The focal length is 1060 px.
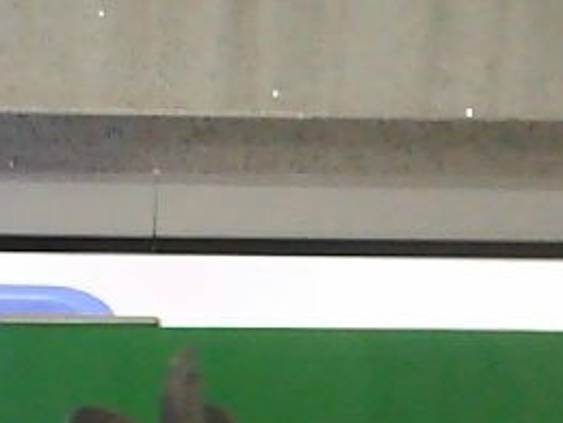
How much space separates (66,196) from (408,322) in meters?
0.21

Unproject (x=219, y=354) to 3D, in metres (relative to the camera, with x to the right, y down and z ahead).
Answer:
(-0.025, 0.059, 0.438)

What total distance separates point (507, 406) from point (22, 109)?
12.23 inches

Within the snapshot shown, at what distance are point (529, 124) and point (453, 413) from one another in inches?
9.74

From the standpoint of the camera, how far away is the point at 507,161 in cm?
62.4

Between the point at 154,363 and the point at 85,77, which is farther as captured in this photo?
the point at 85,77

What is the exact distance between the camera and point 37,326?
0.44 metres

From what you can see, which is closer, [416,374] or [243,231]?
[416,374]

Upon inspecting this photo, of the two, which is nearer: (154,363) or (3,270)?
(154,363)

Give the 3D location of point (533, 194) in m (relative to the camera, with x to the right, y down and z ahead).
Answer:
(0.144, -0.010, 0.637)

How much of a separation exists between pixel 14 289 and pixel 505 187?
288 millimetres

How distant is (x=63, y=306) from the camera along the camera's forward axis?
1.729 feet

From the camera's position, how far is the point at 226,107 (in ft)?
1.99

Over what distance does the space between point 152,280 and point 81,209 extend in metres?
0.06

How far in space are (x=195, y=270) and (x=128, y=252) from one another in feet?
0.15

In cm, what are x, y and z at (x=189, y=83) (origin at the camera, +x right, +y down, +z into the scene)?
(-5.5, -7.7, 63.7)

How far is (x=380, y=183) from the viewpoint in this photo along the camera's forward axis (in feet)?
2.06

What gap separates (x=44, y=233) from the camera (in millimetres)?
624

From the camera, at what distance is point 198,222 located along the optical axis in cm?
63.1

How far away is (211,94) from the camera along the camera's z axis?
0.62 m

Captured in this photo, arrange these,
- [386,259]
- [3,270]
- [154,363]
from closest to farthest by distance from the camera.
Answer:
[154,363] < [3,270] < [386,259]

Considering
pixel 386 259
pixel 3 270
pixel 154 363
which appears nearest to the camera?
pixel 154 363

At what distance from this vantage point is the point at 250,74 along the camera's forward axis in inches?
25.83
